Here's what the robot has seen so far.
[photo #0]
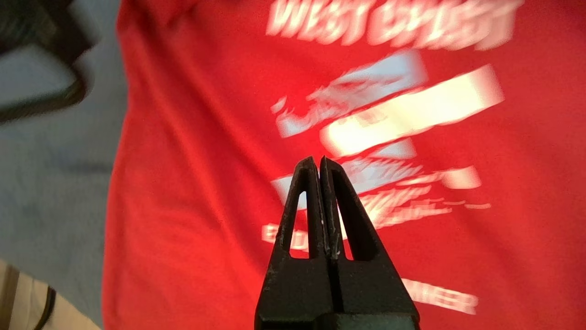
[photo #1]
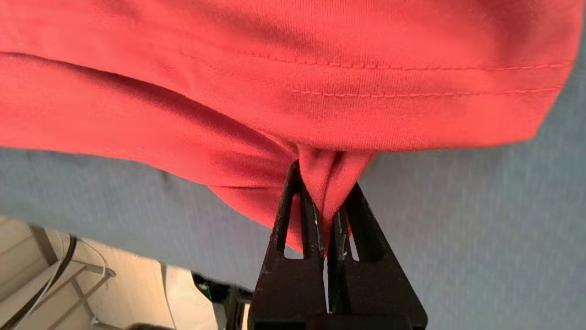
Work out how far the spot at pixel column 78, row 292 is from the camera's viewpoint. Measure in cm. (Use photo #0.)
Approx. 34cm
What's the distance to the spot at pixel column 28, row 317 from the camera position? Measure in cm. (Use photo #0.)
Approx. 122cm
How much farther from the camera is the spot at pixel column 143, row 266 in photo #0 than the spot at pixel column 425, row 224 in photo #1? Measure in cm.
16cm
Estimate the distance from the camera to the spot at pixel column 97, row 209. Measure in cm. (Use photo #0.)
Approx. 30cm
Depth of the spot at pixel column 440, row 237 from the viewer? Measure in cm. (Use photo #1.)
Approx. 13cm
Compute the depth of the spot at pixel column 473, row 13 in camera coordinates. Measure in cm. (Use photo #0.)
Approx. 15cm
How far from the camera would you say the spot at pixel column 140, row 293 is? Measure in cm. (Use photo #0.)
Approx. 30cm
